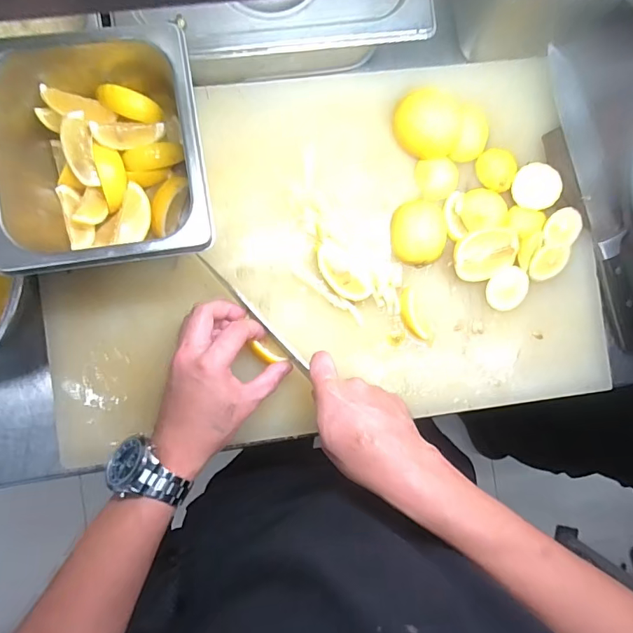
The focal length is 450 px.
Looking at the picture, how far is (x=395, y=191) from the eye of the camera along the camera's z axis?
0.454 metres

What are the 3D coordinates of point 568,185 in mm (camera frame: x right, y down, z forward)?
(254, -132, 453)

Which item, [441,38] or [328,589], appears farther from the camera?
[441,38]

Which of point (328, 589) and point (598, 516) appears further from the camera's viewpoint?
point (598, 516)

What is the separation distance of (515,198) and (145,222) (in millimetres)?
364

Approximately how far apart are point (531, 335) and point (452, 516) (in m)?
0.223

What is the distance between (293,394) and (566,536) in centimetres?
135.4

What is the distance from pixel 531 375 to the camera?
0.456 meters

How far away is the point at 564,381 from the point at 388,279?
207 mm

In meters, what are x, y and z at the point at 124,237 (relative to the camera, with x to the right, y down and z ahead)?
(-0.169, -0.069, 0.394)

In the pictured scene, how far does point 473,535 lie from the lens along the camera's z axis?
31.0cm

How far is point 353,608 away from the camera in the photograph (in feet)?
0.792

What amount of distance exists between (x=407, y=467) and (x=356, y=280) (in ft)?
0.576

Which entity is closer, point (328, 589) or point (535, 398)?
point (328, 589)

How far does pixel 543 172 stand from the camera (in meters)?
0.448

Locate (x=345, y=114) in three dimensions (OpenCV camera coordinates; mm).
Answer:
(29, -200, 444)

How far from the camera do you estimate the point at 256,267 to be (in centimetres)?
43.9

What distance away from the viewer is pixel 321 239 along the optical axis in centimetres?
43.2

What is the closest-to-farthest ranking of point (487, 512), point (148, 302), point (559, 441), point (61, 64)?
point (487, 512) < point (61, 64) < point (148, 302) < point (559, 441)

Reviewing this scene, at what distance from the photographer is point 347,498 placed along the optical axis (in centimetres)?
37.3

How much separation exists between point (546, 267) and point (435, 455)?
23.1 centimetres

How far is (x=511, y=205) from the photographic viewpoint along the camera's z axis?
452 millimetres

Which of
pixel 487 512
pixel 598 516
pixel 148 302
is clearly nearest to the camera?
pixel 487 512
